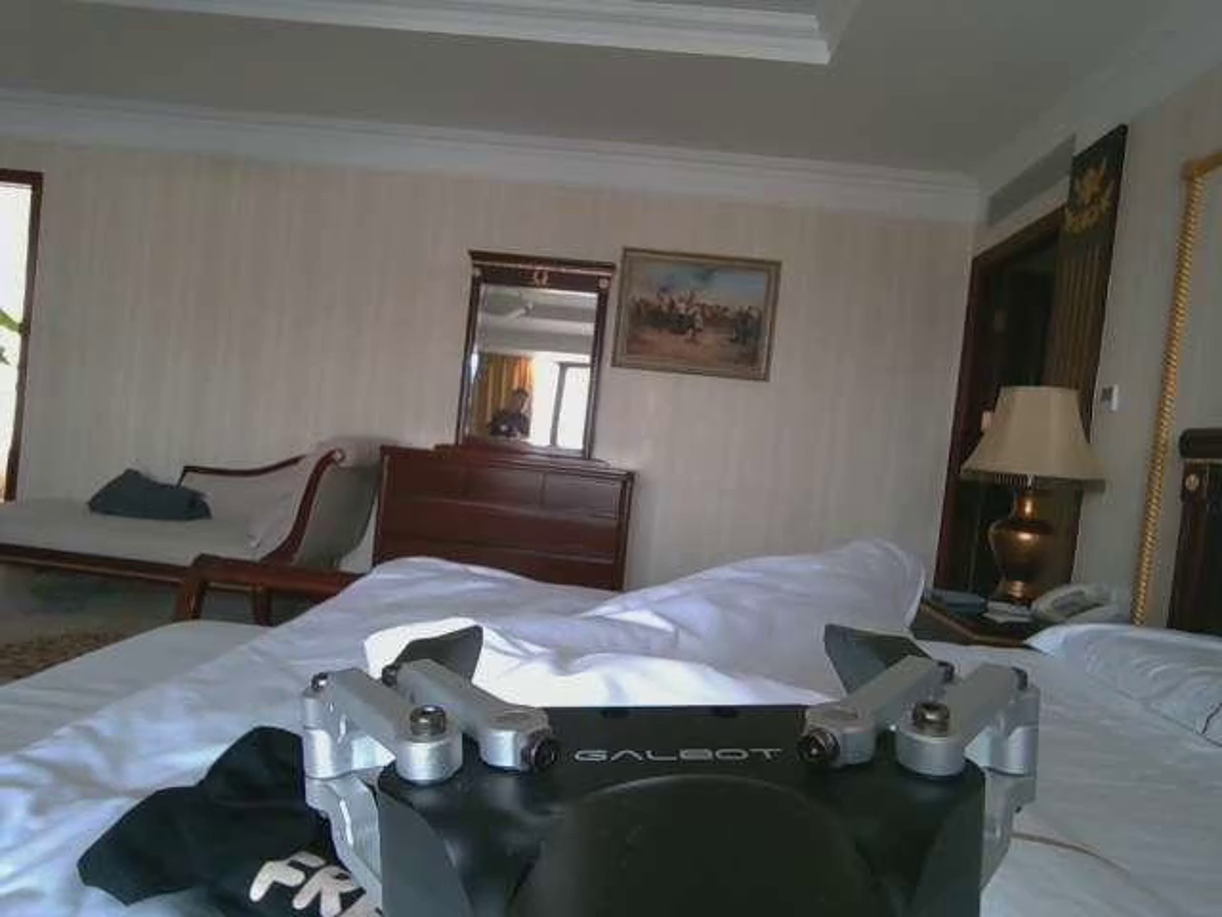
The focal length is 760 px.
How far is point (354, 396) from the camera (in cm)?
376.5
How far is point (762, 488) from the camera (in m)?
3.689
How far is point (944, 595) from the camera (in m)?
2.461
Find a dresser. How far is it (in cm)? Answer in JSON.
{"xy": [531, 514], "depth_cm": 329.0}
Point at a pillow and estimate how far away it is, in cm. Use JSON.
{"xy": [1169, 669], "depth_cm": 144.2}
